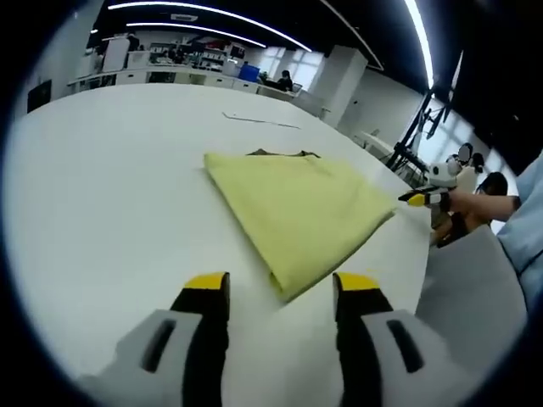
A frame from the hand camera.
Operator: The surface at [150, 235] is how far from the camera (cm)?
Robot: 13.8 cm.
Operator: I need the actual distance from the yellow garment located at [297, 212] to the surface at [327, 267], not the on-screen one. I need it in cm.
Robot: 7.8 cm.
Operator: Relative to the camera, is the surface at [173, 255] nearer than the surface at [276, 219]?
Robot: Yes.
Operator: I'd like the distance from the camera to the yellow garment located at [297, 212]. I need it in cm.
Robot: 22.4 cm.
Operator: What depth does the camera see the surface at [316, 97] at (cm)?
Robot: 265.1 cm.
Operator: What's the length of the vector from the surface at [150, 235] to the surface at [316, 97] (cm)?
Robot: 316.8 cm.
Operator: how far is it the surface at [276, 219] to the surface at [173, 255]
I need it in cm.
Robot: 11.7 cm.
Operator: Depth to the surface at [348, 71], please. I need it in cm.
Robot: 315.0 cm.
